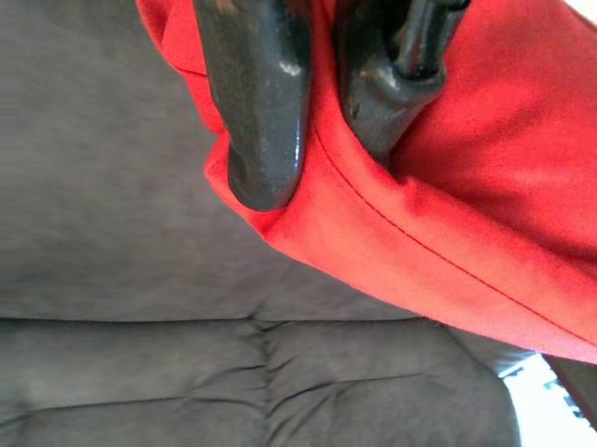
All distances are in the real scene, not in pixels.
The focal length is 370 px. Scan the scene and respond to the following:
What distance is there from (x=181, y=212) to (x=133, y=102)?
141mm

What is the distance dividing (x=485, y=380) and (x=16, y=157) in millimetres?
1008

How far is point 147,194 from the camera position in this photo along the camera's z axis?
41.2cm

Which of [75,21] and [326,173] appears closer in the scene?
[326,173]

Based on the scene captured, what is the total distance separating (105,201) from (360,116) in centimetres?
41.3

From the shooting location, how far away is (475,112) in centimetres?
8.5

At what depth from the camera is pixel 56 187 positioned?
0.380 meters

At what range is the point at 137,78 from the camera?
1.106 ft

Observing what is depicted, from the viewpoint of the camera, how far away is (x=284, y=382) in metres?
0.722

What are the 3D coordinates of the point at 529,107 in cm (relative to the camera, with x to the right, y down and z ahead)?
(5.4, -2.7, 8.5)

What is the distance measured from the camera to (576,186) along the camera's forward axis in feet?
0.270

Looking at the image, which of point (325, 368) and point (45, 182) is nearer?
point (45, 182)

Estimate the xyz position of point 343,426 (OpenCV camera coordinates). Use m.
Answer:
(0.084, 0.398, 0.716)

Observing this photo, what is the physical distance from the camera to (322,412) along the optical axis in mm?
717

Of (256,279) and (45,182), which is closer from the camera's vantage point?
(45,182)

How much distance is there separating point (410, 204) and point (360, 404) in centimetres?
77.9

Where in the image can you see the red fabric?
(485, 206)

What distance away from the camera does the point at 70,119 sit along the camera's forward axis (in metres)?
0.339
